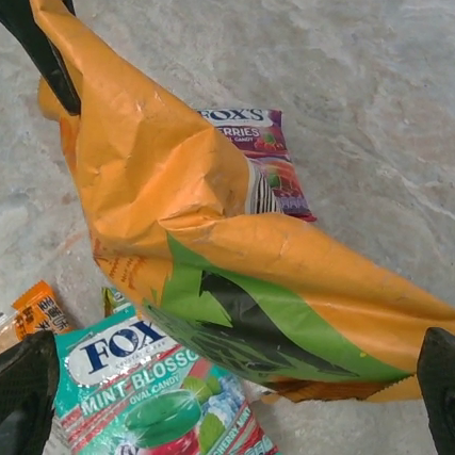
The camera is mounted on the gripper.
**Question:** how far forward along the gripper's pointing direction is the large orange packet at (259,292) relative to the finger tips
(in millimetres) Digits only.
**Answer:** 22

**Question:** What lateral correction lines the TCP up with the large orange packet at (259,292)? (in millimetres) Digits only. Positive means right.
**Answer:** 5

